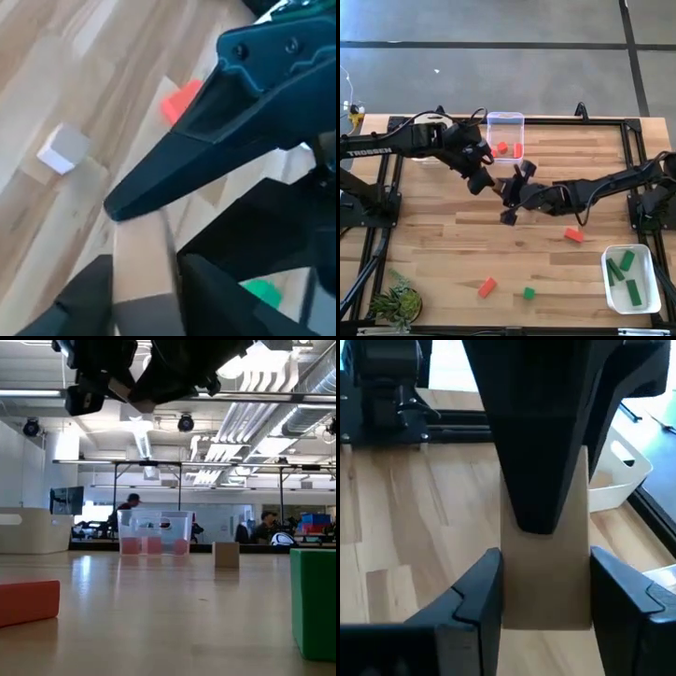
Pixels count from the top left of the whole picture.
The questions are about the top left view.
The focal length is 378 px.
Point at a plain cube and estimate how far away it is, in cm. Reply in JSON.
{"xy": [63, 150], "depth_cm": 31.8}
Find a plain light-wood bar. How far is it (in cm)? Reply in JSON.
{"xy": [145, 301], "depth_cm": 8.5}
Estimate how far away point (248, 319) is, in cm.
6.9
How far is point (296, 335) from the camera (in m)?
0.064
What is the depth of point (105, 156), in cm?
37.3
